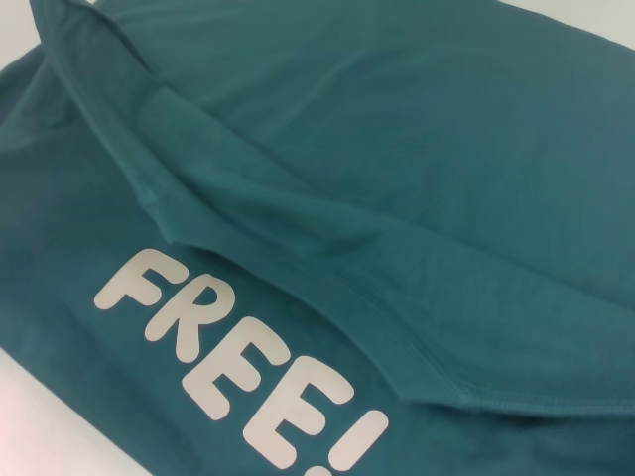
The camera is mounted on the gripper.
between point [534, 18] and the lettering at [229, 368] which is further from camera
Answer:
point [534, 18]
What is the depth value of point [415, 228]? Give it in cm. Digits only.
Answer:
35.4
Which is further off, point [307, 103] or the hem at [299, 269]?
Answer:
point [307, 103]
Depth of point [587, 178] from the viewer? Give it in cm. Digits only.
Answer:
37.5
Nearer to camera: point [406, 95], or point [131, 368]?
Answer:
point [131, 368]
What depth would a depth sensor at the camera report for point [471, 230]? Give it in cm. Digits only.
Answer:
35.7
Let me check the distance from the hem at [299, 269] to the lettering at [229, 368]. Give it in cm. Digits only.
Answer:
6.8
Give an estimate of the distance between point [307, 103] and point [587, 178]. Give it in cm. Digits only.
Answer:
18.9
